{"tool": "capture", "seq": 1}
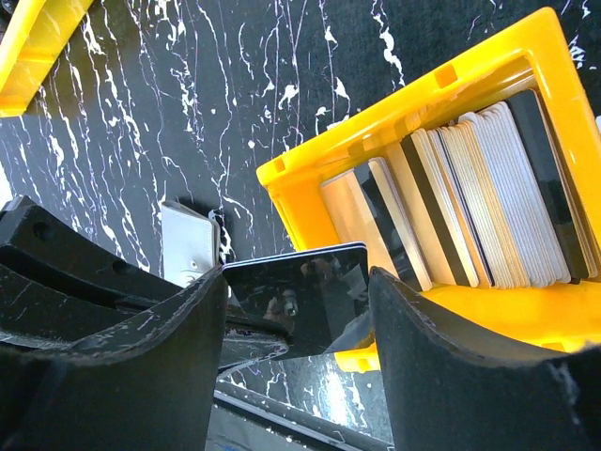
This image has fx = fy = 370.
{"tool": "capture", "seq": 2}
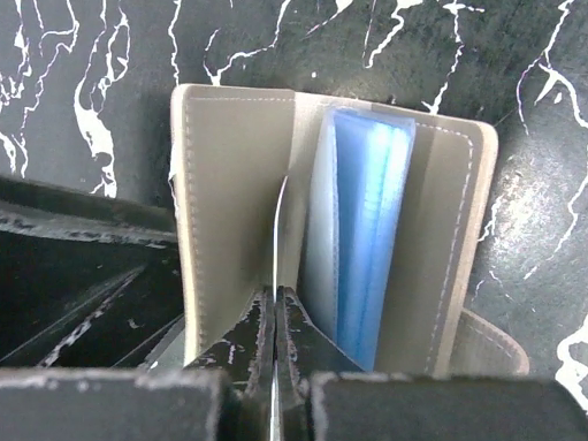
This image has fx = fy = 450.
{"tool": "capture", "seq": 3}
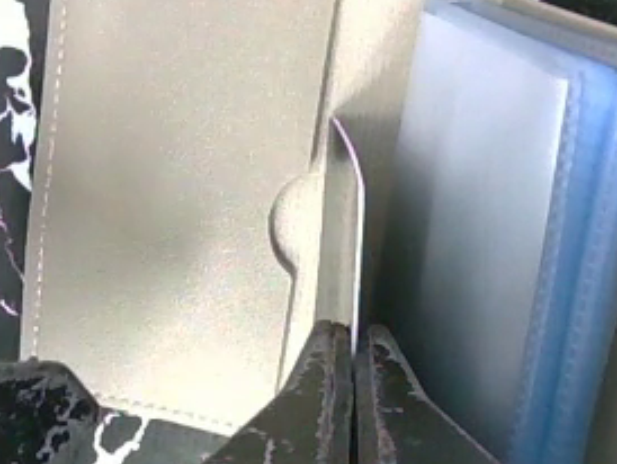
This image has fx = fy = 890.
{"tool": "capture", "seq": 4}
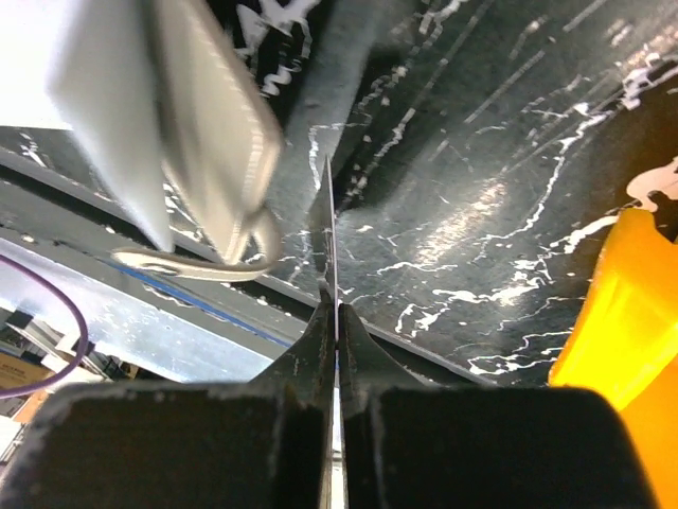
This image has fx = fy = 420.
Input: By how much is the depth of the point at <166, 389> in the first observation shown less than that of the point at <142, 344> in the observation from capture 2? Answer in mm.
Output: 53 millimeters
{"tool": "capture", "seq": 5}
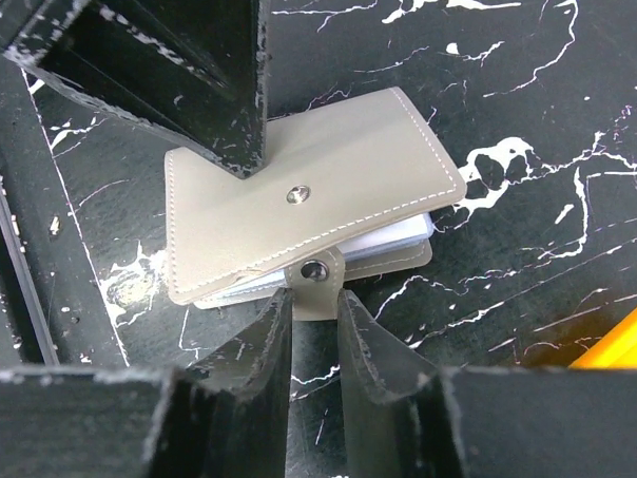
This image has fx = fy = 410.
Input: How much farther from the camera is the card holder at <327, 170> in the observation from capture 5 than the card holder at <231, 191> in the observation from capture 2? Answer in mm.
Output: 25 millimeters
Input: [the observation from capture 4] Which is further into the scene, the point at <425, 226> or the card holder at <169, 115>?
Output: The point at <425, 226>
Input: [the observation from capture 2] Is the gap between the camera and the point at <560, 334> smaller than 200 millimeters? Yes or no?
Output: Yes
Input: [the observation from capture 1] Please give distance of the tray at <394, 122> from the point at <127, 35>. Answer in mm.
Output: 318 millimeters
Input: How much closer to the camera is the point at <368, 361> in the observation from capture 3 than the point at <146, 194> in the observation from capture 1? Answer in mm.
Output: 282 millimeters
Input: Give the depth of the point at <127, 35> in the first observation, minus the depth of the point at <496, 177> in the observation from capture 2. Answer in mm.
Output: 199 millimeters
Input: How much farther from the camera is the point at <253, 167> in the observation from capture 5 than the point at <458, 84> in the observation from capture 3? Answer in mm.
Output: 22 millimeters
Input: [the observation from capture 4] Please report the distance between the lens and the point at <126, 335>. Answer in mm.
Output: 550 millimeters
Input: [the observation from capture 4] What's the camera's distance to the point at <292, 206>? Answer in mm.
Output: 191 millimeters
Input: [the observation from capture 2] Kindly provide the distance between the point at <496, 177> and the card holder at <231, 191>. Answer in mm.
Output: 88 millimeters
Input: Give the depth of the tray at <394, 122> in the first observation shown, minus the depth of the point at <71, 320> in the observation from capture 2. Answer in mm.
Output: 39 millimeters
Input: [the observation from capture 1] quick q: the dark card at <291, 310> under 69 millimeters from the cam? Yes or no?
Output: No
